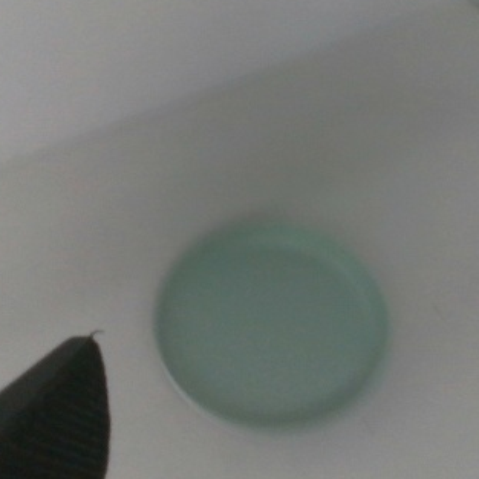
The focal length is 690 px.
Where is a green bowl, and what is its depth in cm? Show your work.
Position in the image: (271, 322)
Edge pixels: (155, 324), (387, 324)
Size in pixels = 387 - 155 = 232 px
True size ~ 19.0 cm
Depth = focal length * true size / size in pixels = 690 * 19.0 / 232 = 56.5 cm
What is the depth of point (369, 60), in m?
0.81
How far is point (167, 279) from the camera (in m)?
0.59
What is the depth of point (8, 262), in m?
0.60
